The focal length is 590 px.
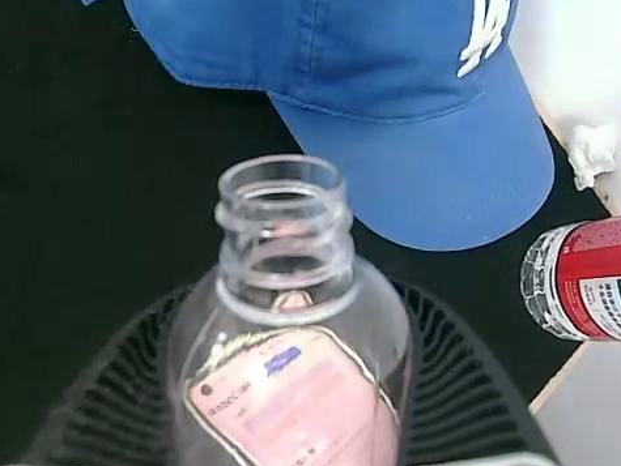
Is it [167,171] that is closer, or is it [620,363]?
[167,171]

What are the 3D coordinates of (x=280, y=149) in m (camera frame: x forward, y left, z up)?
(0.282, 0.014, 0.040)

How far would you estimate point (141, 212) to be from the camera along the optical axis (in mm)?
263

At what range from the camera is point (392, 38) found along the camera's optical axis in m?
0.22

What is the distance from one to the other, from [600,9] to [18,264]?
317mm

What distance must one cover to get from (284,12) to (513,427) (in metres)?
0.17

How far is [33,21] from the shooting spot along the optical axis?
257 millimetres

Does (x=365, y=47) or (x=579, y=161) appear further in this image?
(x=579, y=161)

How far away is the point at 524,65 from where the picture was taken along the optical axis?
326 millimetres

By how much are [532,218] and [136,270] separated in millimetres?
205

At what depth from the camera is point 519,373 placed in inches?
12.10

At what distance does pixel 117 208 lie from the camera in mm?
260

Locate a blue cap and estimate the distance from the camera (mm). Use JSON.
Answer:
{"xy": [356, 50], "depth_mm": 225}

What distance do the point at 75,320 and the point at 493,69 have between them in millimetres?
216

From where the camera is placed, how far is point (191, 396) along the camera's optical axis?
0.10 metres

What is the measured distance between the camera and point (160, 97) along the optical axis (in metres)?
0.27

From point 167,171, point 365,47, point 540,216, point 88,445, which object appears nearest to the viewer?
point 88,445

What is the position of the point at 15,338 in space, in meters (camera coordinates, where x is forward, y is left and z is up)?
(0.246, 0.118, -0.042)
